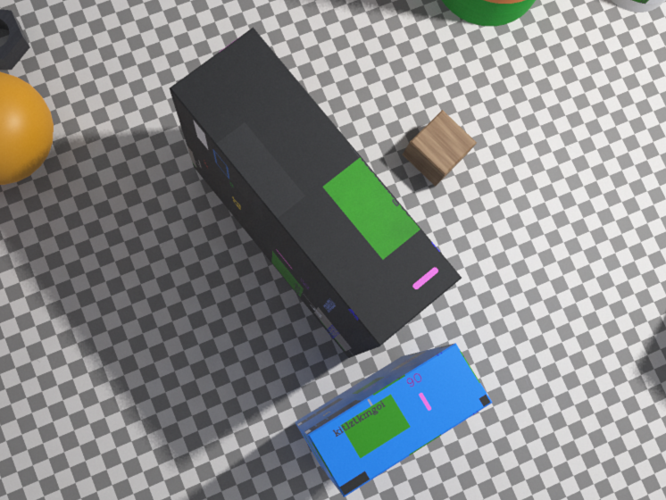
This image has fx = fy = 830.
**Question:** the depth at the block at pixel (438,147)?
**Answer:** about 607 mm

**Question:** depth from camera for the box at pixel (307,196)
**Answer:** about 457 mm

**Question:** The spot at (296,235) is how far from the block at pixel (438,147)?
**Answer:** about 194 mm

